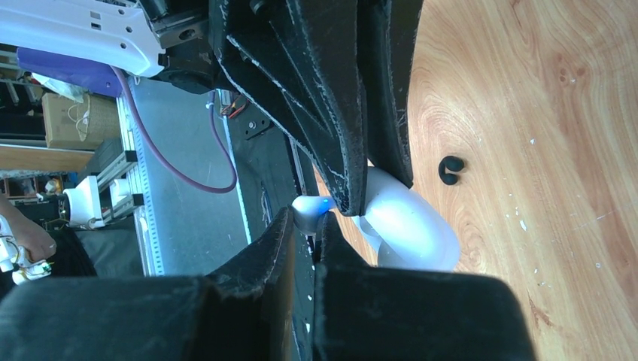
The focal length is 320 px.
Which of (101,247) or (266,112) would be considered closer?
(266,112)

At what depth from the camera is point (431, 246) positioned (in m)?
0.112

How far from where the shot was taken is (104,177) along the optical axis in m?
0.916

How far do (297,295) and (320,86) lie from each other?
0.213 ft

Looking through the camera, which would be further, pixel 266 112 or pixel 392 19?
pixel 266 112

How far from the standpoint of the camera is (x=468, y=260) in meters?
0.300

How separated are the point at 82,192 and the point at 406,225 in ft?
3.583

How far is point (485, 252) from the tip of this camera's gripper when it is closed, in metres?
0.218

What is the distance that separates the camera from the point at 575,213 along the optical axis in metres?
0.247

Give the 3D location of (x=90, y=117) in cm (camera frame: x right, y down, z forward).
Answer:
(-203.7, -55.2, 289.5)

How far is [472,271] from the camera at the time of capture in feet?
0.979

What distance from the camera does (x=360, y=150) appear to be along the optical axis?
0.344 ft

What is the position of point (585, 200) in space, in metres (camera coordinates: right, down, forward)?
(0.204, 0.016, 0.242)

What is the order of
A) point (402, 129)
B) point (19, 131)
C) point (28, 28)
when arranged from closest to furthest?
point (402, 129), point (28, 28), point (19, 131)

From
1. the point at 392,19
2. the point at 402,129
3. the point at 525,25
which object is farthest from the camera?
the point at 525,25

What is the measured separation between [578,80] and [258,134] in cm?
37.6

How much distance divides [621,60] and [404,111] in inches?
9.07

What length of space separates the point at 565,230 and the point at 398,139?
0.225 meters

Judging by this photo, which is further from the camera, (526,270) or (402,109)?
(526,270)

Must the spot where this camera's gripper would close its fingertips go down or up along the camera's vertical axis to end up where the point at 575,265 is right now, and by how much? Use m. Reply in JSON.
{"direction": "down", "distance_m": 0.049}

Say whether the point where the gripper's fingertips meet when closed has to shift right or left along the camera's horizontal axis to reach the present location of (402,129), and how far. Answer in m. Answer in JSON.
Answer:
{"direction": "right", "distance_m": 0.035}

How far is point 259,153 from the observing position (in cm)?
48.6

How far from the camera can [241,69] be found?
0.403 feet

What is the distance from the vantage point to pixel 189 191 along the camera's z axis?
0.633 metres

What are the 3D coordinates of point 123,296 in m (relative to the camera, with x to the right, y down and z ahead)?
(-0.020, 0.012, 0.033)

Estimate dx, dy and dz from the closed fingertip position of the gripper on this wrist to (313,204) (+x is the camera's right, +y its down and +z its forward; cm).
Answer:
(0.5, -0.7, -1.1)

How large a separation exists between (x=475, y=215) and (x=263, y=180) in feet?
0.966
